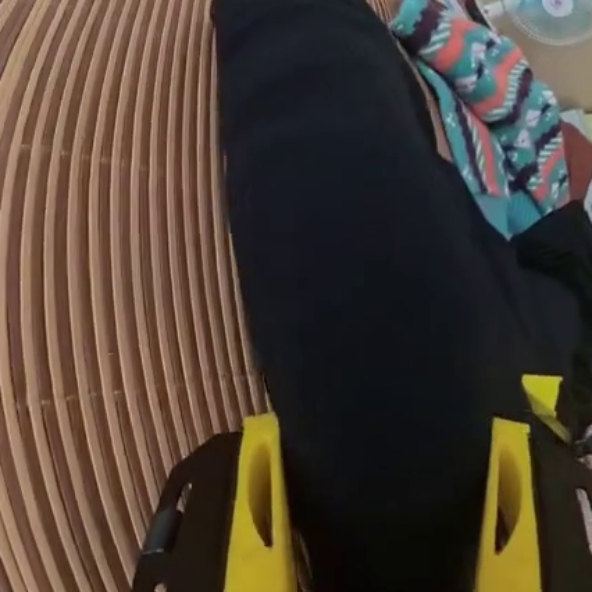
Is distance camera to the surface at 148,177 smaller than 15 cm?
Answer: no
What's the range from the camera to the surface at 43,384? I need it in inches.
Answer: 5.5
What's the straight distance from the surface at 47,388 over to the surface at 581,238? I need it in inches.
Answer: 35.1
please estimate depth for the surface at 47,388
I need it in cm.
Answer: 13.9
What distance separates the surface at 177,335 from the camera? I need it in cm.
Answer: 18.8
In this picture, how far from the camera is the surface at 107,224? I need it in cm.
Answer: 17.8
